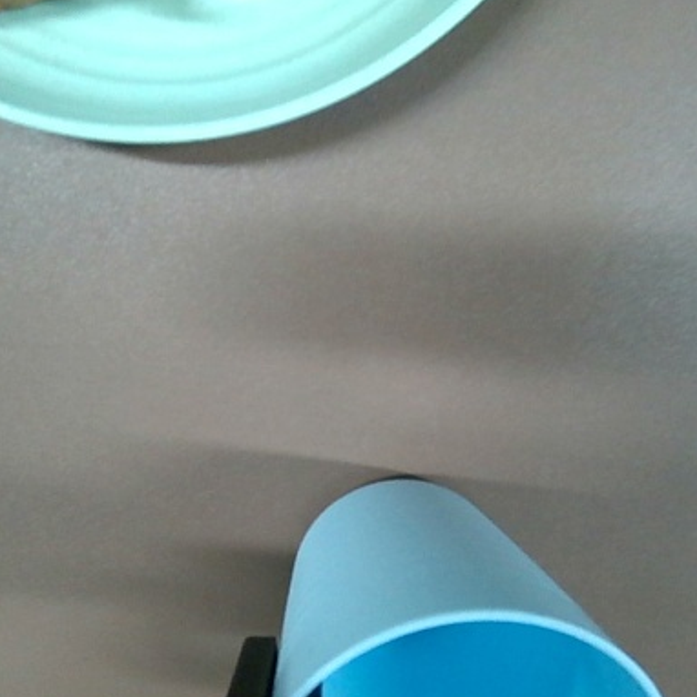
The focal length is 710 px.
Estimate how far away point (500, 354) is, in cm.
18.5
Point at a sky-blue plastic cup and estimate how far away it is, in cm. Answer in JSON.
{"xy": [451, 654], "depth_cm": 20.6}
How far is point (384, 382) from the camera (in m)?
0.19
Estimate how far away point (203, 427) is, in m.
0.19
